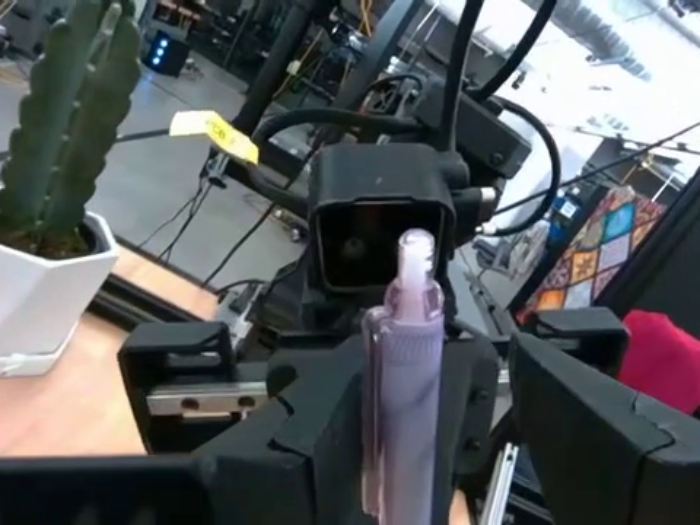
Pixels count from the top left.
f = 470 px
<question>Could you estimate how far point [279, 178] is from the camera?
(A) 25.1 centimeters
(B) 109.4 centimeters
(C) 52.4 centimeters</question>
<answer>B</answer>
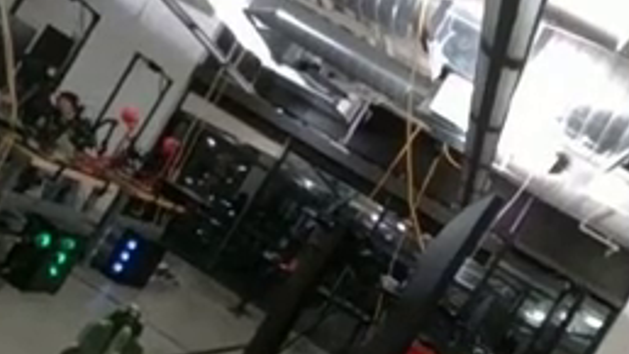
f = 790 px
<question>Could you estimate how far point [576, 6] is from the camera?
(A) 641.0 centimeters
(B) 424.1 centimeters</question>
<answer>B</answer>
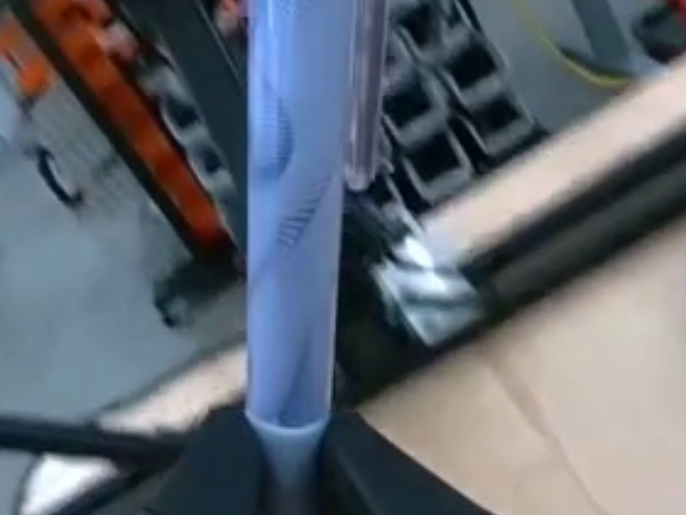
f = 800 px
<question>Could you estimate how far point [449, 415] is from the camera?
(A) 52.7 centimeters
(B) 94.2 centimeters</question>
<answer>A</answer>
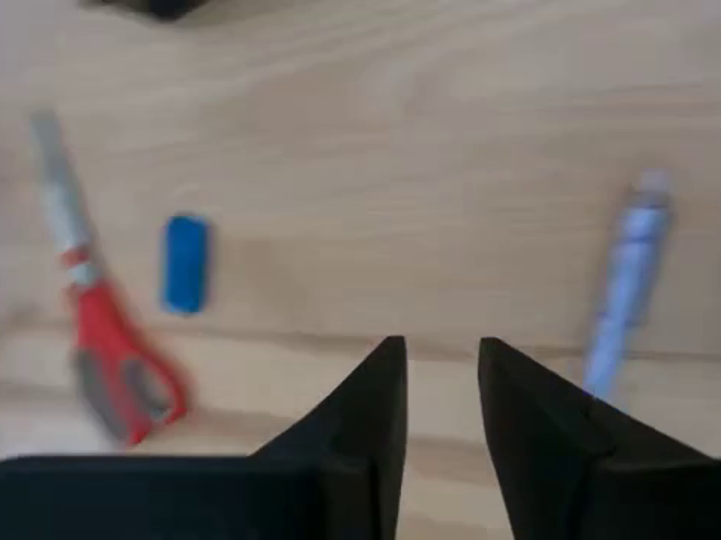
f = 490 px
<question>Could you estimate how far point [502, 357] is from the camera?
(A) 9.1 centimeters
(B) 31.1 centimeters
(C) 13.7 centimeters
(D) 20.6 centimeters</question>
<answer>A</answer>
